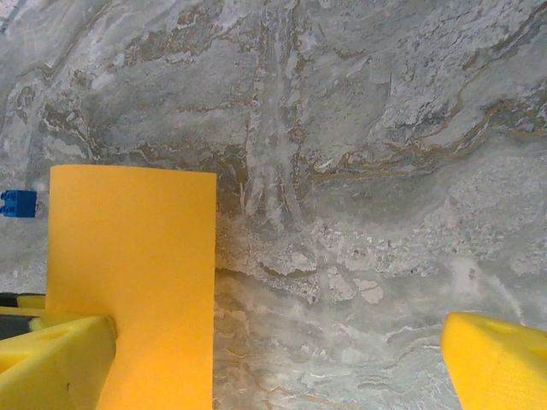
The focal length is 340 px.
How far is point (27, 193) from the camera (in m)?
0.383
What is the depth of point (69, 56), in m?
0.367
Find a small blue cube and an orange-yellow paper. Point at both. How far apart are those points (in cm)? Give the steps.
Small blue cube: at (20, 202), depth ≈ 37.6 cm
Orange-yellow paper: at (132, 251), depth ≈ 16.1 cm
Offset in the image plane ≈ 22.3 cm
Depth offset = 37.6 - 16.1 = 21.5 cm
Distance = √(offset in the image plane² + depth offset²) = √(22.3² + 21.5²) = 31.0 cm
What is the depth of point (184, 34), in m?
0.272
